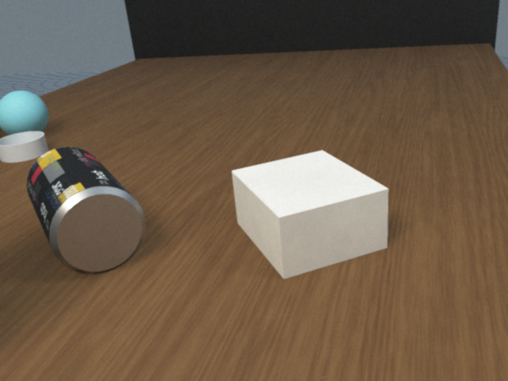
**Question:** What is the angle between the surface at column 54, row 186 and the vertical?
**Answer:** 57°.

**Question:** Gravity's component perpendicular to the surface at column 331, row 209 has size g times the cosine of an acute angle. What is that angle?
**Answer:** 90°.

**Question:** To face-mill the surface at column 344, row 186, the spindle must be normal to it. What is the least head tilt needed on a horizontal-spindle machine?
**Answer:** 90°.

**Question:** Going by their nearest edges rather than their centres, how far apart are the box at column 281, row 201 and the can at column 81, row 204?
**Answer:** 3 inches.

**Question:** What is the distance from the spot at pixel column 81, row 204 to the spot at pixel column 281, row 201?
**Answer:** 5 inches.

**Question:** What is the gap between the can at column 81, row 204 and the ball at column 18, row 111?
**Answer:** 11 inches.

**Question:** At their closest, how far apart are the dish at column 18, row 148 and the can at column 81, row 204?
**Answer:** 8 inches.

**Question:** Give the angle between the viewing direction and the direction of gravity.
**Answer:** 66°.

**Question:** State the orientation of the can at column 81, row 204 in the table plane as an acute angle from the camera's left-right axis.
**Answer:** 60°.

